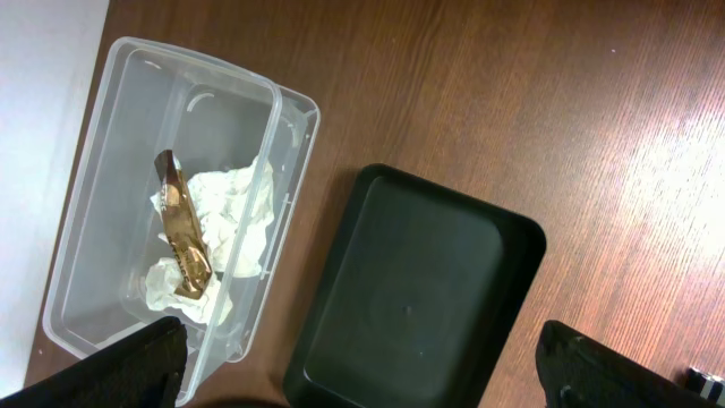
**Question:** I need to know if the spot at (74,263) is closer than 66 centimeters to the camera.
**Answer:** Yes.

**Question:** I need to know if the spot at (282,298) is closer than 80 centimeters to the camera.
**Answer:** Yes.

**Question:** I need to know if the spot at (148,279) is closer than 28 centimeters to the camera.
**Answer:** No.

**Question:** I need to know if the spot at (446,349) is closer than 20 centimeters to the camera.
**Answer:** No.

